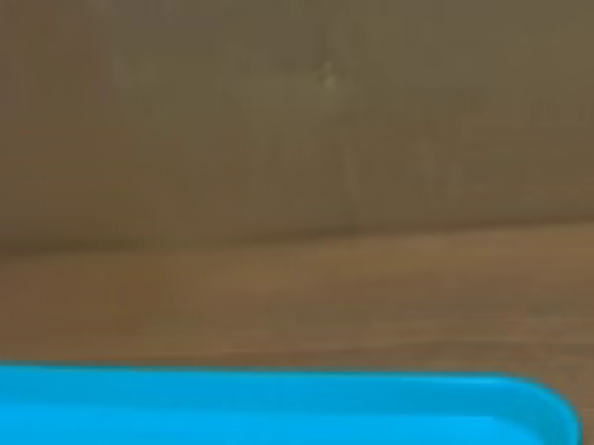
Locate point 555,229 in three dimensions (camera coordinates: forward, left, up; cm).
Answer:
(59.8, -17.5, -0.5)

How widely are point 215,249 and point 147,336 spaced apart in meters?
0.122

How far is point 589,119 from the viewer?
1.867 ft

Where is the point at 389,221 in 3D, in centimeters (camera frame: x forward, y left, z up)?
(64.9, -6.8, 0.1)

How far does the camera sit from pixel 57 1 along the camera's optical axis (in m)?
0.652

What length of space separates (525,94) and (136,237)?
313mm

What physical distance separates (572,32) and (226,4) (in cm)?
22.4

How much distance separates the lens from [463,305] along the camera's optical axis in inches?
20.92

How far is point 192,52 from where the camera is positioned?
638 millimetres

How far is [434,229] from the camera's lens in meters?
0.638

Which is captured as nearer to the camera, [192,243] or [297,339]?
[297,339]

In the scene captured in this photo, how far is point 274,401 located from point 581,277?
0.654 ft

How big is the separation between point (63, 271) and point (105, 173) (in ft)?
0.253

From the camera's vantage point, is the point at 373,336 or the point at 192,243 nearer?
the point at 373,336

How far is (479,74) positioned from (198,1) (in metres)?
0.189

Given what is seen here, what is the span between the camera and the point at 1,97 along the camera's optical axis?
70.2 cm

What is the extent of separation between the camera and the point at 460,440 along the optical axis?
0.407 m

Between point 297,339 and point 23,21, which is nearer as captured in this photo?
point 297,339

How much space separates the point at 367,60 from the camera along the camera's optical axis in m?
0.603

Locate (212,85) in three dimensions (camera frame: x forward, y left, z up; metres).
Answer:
(0.644, 0.053, 0.092)

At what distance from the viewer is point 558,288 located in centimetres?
52.4
